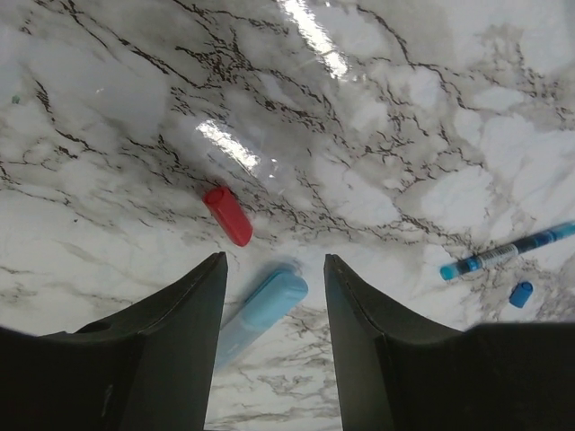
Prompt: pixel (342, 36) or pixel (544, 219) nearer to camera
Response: pixel (342, 36)

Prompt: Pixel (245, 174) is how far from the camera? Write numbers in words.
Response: one hundred fifty-seven millimetres

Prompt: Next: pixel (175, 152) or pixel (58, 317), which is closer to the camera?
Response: pixel (175, 152)

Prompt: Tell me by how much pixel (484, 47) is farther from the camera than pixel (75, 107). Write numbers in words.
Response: twenty-seven millimetres

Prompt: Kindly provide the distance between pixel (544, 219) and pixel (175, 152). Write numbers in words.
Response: two hundred sixty-four millimetres

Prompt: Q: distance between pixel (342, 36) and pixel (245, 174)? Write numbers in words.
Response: sixty-eight millimetres

